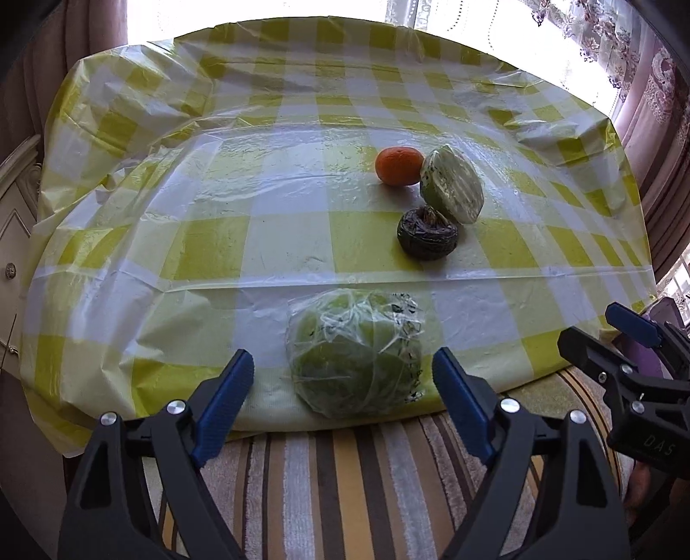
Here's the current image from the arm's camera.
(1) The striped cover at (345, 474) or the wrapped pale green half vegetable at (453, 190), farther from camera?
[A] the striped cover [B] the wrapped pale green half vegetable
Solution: B
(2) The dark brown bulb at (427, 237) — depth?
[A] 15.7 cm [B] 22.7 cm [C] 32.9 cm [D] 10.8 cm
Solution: A
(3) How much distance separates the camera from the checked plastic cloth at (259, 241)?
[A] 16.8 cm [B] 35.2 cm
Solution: A
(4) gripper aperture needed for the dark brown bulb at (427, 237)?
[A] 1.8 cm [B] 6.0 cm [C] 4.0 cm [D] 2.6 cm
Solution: C
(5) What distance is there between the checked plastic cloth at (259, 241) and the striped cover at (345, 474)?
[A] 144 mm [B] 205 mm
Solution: A
